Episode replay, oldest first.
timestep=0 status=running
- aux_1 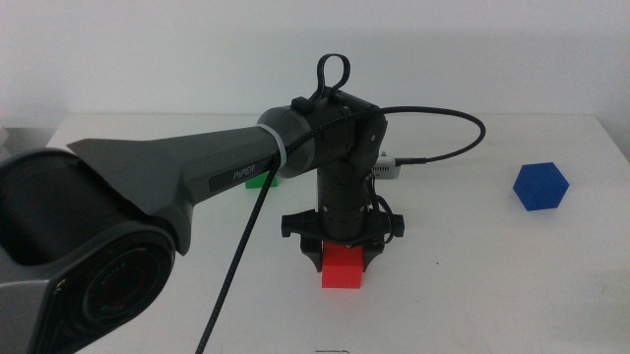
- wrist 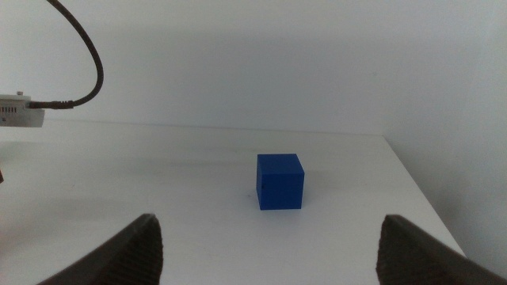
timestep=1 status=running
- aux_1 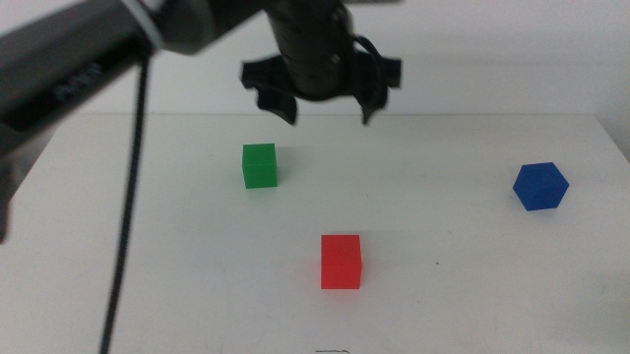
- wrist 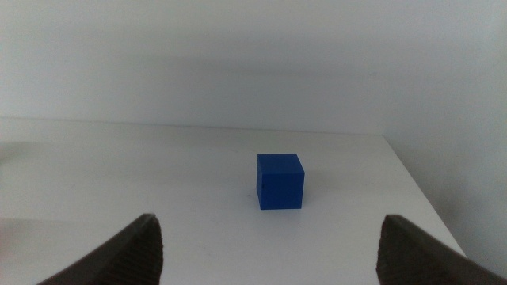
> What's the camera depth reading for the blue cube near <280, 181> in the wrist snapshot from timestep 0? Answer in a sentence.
In camera coordinates, the blue cube near <280, 181> in the wrist snapshot from timestep 0 has a depth of 16.3 in.
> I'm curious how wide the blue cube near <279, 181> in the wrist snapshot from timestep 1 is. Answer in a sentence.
The width of the blue cube near <279, 181> in the wrist snapshot from timestep 1 is 2.2 in.
